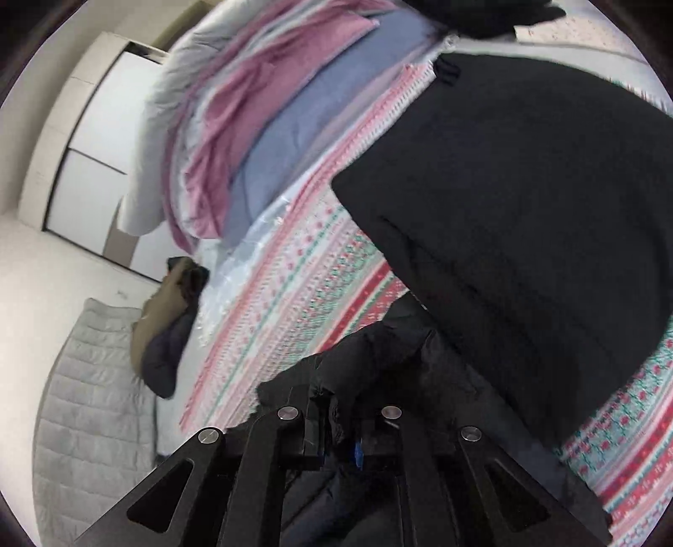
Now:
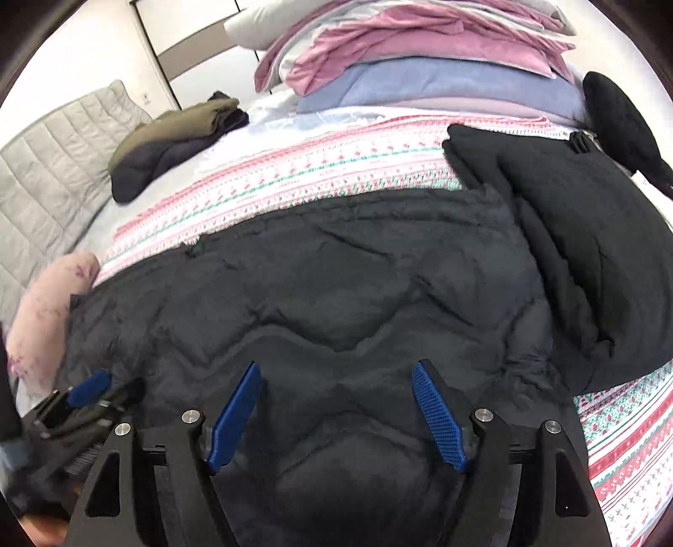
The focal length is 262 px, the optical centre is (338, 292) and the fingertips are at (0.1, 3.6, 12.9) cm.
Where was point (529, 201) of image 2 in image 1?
[427, 251]
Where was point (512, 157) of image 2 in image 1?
[383, 202]
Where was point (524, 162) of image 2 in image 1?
[396, 199]
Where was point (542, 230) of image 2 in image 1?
[452, 290]
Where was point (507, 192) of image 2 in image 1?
[402, 255]
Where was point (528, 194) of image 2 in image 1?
[420, 243]
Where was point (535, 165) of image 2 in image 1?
[411, 188]
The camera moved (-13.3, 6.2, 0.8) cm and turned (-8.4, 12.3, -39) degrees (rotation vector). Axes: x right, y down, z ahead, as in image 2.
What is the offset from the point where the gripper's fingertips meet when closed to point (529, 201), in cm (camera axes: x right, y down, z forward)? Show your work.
In image 1: (427, 251)
Lens distortion: too large to triangulate
Depth by eye ≈ 17.8 cm
Right of the camera ≈ 17.2 cm
Down from the camera ≈ -8.2 cm
Offset = (right, down, depth) - fingertips = (17.2, -8.2, 17.8) - (0.1, 3.6, 12.9) = (17.1, -11.8, 4.9) cm
Between the fingers? no
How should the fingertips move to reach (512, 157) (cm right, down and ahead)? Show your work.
In image 1: (383, 202)
Lens distortion: too large to triangulate
Depth by eye ≈ 19.6 cm
Right of the camera ≈ 17.7 cm
Down from the camera ≈ -13.8 cm
Offset = (right, down, depth) - fingertips = (17.7, -13.8, 19.6) - (0.1, 3.6, 12.9) = (17.6, -17.4, 6.7) cm
Between the fingers? no
